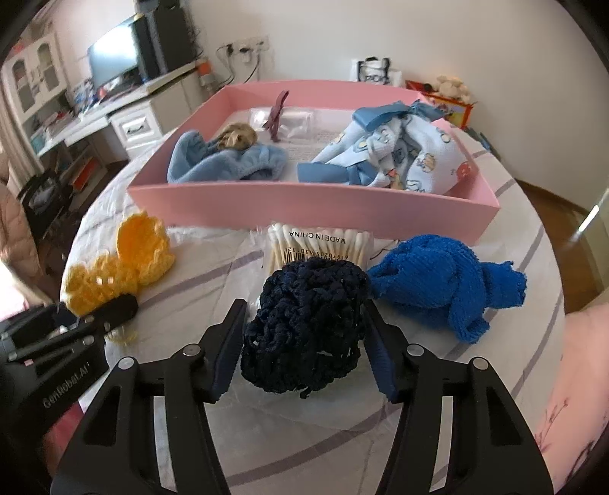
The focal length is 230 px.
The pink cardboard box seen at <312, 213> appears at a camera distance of 15.2 centimetres.
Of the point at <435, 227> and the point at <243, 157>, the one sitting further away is the point at <243, 157>.
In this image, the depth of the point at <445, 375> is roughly 6.2 centimetres.
